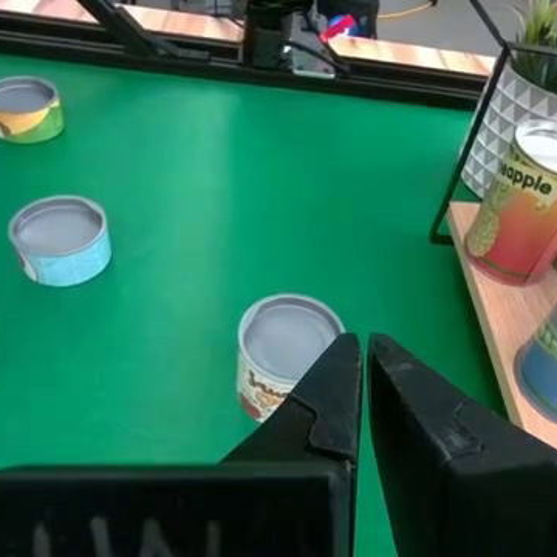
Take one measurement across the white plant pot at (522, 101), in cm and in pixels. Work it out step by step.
True size ~ 11.8 cm
Edges: (473, 192), (538, 87)
Size in the image = sqrt((538 - 473)**2 + (192 - 87)**2) = 123 px
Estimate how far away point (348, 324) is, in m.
0.379
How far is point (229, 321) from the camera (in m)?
0.364
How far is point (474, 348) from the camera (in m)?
0.382
